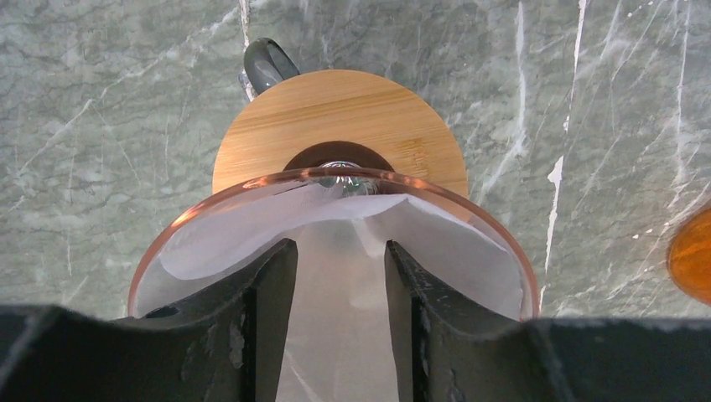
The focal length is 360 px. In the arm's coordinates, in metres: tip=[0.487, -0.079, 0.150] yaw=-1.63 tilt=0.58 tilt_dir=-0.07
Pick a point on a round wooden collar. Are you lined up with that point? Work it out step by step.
Round wooden collar: at (334, 109)
Where the gripper would land: (346, 172)
Offset right in the image ≈ -0.003 m
Offset up in the image ≈ 0.053 m
Image right, in the arm's axes = (cos(yaw), sin(yaw)) = (cos(-1.63), sin(-1.63)) = (-0.059, -0.998)
Image up, in the arm's axes = (-sin(yaw), cos(yaw)) = (0.998, -0.059)
Move = offset right · image right + offset up · image up = -0.003 · (-0.059, -0.998) + 0.053 · (0.998, -0.059) = (0.053, 0.000) m
Target = tip + move = (0.487, -0.079) + (0.053, 0.000) = (0.540, -0.079) m
Length of the move = √(0.053² + 0.000²) = 0.053 m
Lined up (within 0.02 m)? 0.053 ≥ 0.02, so no
